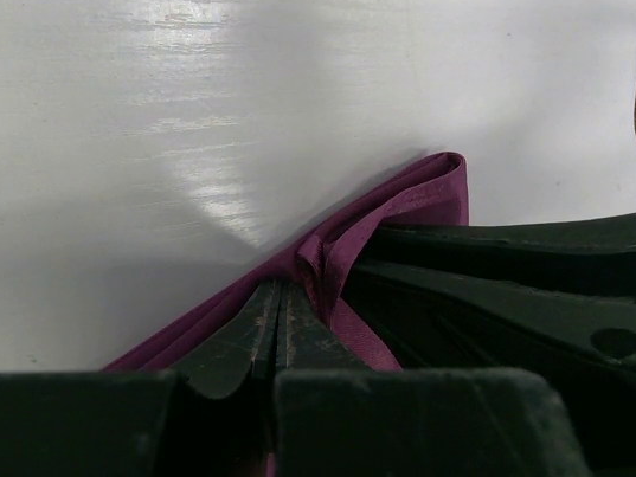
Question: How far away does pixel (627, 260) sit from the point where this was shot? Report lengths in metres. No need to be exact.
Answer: Approx. 0.11 metres

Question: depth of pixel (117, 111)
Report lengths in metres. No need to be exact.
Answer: Approx. 0.11 metres

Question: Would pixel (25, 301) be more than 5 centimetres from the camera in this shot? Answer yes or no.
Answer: Yes

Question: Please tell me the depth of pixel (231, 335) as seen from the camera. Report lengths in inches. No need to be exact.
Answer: Approx. 4 inches

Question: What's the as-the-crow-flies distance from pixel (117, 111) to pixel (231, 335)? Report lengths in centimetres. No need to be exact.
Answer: Approx. 6 centimetres

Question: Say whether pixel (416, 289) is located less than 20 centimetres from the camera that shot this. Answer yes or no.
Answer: Yes

